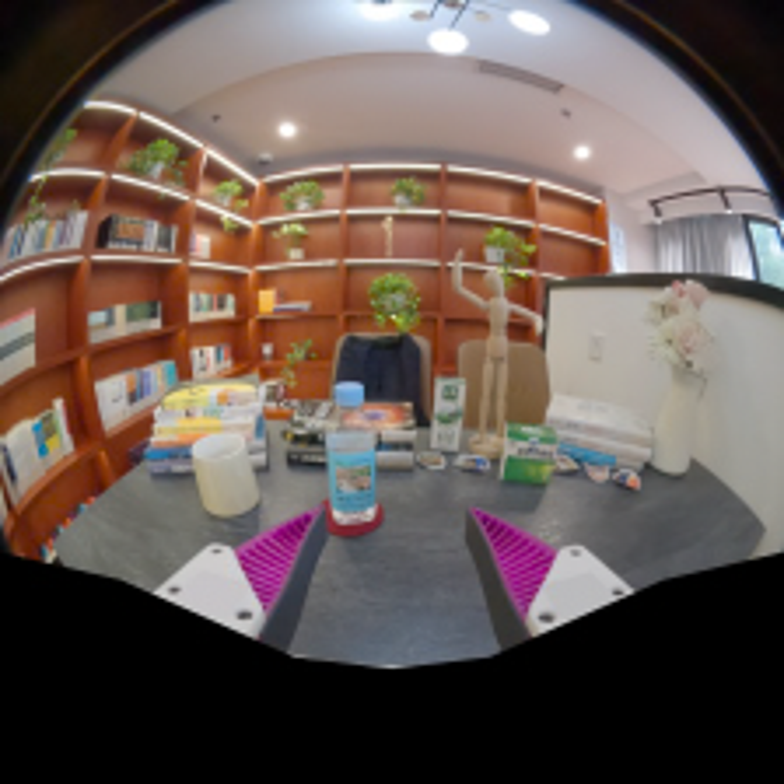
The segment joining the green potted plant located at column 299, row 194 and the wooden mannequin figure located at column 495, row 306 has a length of 232.4 cm.
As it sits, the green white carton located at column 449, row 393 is 13.6 cm tall.
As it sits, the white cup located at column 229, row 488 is 8.6 cm tall.
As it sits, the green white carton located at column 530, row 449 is 8.3 cm tall.
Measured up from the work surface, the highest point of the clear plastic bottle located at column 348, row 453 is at 16.8 cm.
